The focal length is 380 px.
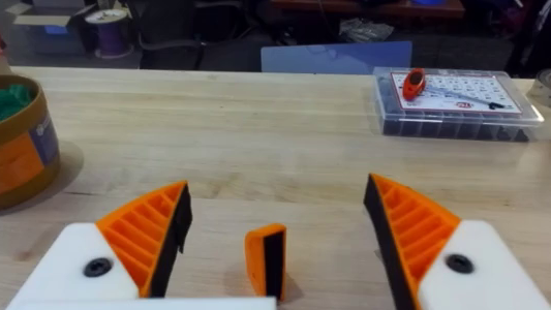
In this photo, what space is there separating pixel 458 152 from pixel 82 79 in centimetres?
59.1

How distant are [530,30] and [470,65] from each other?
0.414 metres

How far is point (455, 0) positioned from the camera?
1339 millimetres

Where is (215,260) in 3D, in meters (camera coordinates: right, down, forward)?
(-0.055, 0.097, 0.343)

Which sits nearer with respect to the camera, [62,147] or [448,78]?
[62,147]

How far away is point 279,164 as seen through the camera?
17.81 inches

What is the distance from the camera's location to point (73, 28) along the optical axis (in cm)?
282.8

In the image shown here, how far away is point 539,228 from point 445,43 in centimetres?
294.3

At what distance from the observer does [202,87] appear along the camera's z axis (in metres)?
0.610

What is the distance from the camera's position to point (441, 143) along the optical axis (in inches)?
19.15

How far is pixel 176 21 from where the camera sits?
5.819 ft

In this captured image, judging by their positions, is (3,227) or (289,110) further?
(289,110)

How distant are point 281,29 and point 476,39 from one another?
175.3 centimetres

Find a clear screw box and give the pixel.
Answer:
(454, 99)

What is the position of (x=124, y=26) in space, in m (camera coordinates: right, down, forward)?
(-1.162, -0.992, 2.898)

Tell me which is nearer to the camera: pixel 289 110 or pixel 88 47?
pixel 289 110

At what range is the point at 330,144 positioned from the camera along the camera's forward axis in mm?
487

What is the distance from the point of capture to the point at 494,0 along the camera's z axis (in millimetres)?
3057
